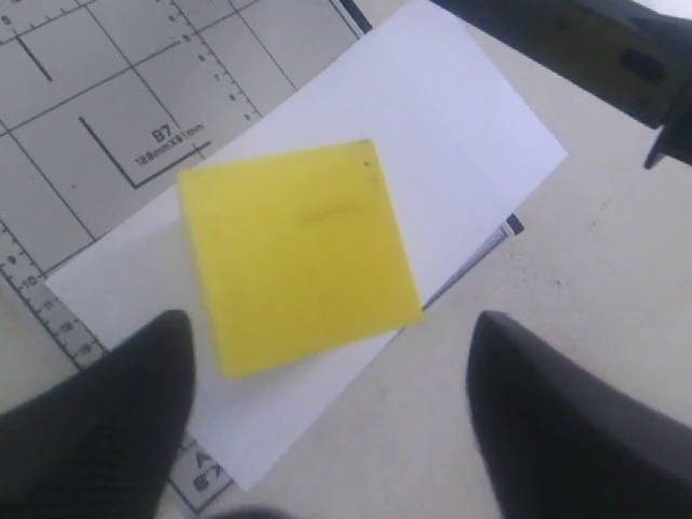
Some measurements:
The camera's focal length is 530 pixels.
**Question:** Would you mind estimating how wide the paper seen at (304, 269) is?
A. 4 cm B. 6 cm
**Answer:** B. 6 cm

